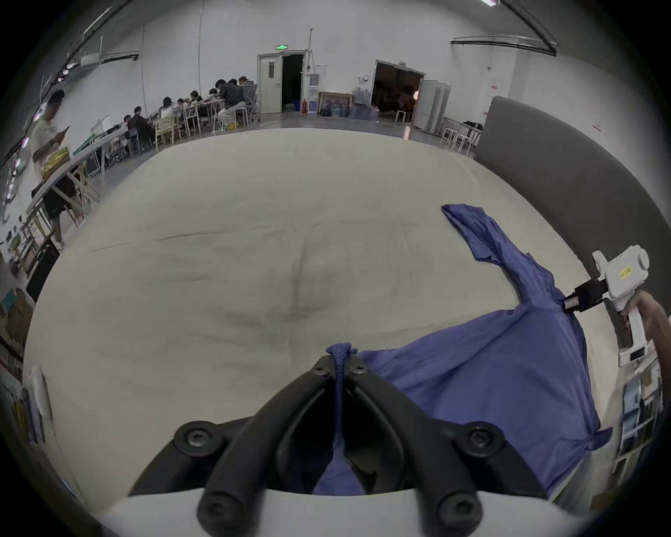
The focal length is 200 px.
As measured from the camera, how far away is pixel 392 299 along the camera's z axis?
0.239m

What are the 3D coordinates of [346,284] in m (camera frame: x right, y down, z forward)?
(0.013, 0.020, 0.249)

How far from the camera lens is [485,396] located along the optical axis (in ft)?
0.388

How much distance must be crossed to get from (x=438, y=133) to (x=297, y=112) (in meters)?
4.552

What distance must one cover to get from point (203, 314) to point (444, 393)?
26.0cm

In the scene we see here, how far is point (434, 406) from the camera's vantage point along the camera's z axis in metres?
0.119

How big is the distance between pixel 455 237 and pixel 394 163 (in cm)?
38.4

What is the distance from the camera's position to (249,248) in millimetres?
275

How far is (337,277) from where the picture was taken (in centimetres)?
25.4

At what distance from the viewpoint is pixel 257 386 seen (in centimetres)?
16.0

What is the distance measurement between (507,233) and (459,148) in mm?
5323

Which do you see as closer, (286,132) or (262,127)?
(286,132)

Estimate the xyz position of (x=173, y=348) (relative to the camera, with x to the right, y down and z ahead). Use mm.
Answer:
(-185, 90, 165)

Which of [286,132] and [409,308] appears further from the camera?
[286,132]

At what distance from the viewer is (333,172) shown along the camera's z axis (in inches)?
18.84

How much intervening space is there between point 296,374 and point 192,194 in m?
0.465

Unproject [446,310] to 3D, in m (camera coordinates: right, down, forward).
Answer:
(0.146, 0.055, 0.233)

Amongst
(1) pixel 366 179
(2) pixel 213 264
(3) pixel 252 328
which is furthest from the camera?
(1) pixel 366 179

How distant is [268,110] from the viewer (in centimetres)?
478.5

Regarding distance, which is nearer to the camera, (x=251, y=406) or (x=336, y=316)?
(x=251, y=406)

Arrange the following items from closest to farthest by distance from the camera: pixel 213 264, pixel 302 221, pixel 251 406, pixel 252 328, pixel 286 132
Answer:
1. pixel 251 406
2. pixel 252 328
3. pixel 213 264
4. pixel 302 221
5. pixel 286 132

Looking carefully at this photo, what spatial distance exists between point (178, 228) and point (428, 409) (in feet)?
1.468

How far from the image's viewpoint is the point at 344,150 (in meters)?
0.632
